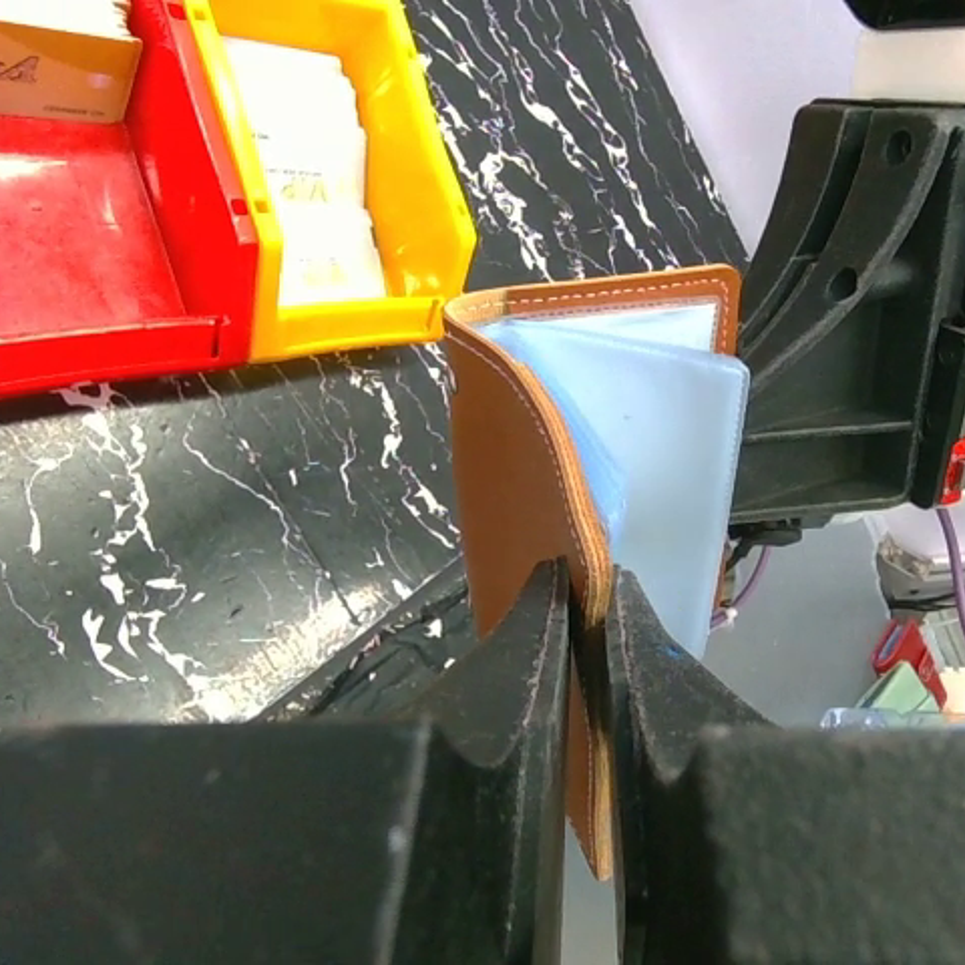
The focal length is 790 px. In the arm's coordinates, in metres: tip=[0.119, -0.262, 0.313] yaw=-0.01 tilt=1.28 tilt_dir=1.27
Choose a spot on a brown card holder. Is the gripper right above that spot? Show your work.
Brown card holder: at (525, 507)
Spot straight below the gripper: (138, 661)
Offset right in the image ≈ -0.011 m (measured parallel to the ground, though from here the point appears right of the landing spot)
Offset up in the image ≈ 0.014 m
Image right, in the arm's axes = (cos(yaw), sin(yaw)) = (cos(-0.01), sin(-0.01)) = (1.000, -0.010)
Image up, in the arm's axes = (-sin(yaw), cos(yaw)) = (0.010, 1.000)
Move = offset right × image right + offset up × image up = -0.011 × (1.000, -0.010) + 0.014 × (0.010, 1.000) = (-0.011, 0.014) m
Target = tip + move = (0.119, -0.262) + (-0.011, 0.014) = (0.108, -0.248) m
Distance to move = √((-0.011)² + 0.014²) = 0.018 m
Lined up (within 0.02 m)? 0.018 < 0.02, so yes
